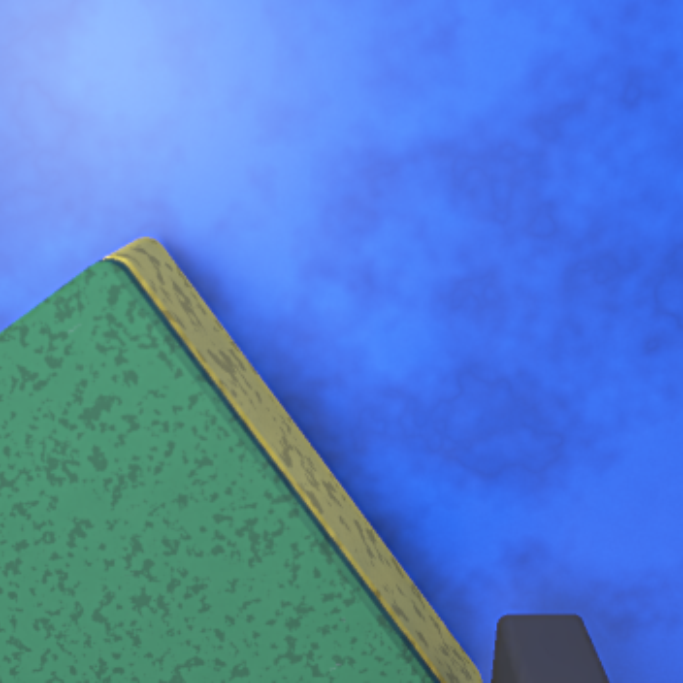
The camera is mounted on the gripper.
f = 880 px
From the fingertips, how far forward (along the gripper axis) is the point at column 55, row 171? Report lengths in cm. 4.1 cm
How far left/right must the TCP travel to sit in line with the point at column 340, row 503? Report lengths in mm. Right 30 mm
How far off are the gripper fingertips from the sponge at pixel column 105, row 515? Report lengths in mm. 32 mm
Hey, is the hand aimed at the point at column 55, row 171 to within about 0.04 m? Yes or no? No
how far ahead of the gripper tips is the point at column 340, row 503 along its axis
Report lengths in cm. 1.6 cm
